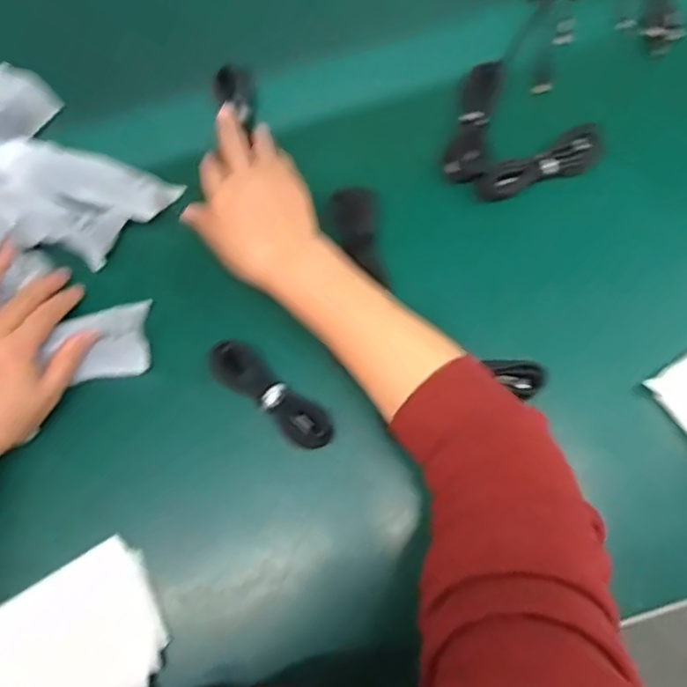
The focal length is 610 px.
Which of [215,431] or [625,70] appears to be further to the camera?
[625,70]

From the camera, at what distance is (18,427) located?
45.4 centimetres

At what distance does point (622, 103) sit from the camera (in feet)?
1.78

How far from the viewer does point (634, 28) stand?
22.13 inches

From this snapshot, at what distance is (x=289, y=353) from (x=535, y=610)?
0.28m

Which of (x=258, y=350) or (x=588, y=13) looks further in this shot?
(x=588, y=13)

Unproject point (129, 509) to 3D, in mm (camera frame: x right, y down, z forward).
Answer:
(-170, 132, 482)

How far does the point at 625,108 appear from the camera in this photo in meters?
0.54

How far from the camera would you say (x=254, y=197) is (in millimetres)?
471

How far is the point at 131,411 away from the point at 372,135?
317 millimetres

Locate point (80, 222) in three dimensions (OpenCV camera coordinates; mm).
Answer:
(-216, -99, 498)

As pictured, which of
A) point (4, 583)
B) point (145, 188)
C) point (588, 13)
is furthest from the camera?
point (588, 13)

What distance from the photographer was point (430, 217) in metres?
0.52

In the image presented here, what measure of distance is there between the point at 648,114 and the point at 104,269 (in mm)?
494

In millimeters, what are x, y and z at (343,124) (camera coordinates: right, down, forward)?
(0, -199, 553)

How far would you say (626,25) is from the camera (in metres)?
0.56

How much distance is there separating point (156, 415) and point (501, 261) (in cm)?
31.5

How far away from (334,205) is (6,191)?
0.916ft

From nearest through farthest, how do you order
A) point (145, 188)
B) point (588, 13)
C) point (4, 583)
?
point (4, 583) → point (145, 188) → point (588, 13)

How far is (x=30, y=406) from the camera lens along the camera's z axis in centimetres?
45.4

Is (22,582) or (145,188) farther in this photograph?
(145,188)

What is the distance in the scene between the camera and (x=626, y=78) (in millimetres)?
547

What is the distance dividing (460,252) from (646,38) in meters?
0.27
